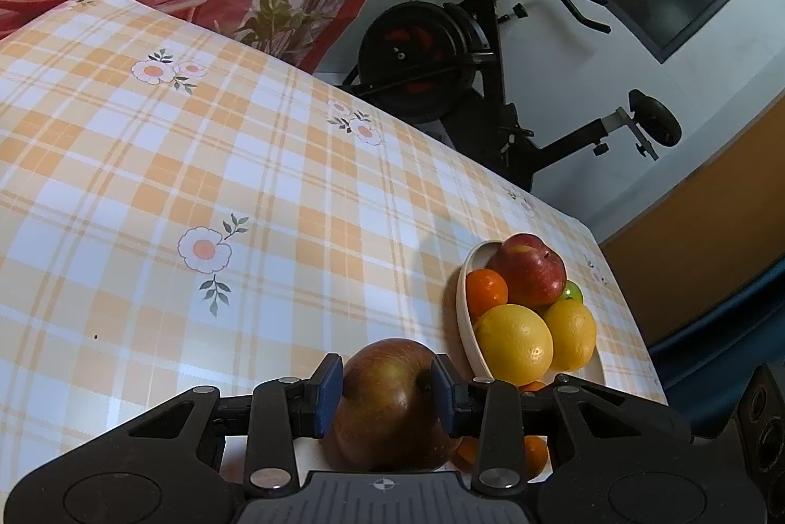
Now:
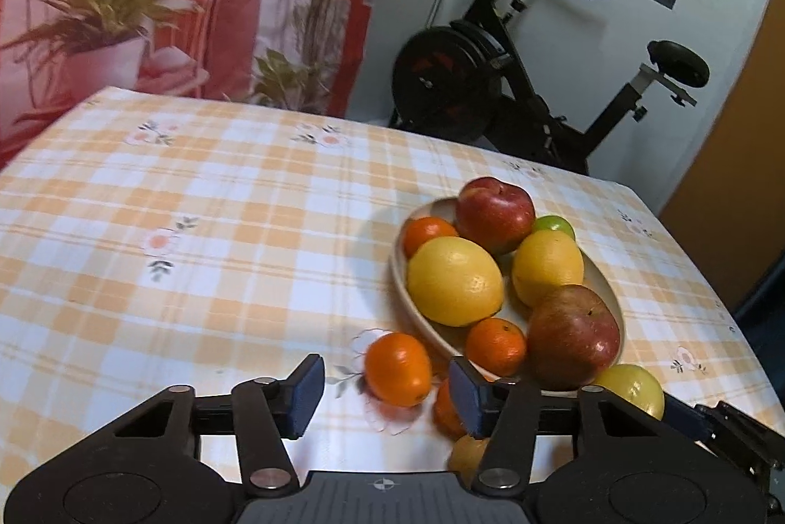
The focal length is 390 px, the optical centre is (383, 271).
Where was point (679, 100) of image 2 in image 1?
[642, 150]
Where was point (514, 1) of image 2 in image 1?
[517, 6]
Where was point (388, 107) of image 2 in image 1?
[349, 64]
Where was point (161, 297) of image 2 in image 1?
[226, 340]
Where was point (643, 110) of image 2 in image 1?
[605, 147]
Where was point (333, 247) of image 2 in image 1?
[394, 282]
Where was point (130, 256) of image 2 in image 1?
[168, 267]
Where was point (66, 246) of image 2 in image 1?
[67, 236]
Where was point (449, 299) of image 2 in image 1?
[518, 368]
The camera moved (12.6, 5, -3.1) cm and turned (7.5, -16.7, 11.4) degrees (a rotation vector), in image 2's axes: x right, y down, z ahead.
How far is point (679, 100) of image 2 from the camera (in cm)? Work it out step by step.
Match in image 1: (642, 150)
Lens distortion: too large to triangulate
Depth by eye ≈ 79.7 cm
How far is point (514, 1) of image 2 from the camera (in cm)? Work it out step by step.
Match in image 1: (517, 6)
Lens distortion: too large to triangulate
Depth by eye ≈ 98.5 cm
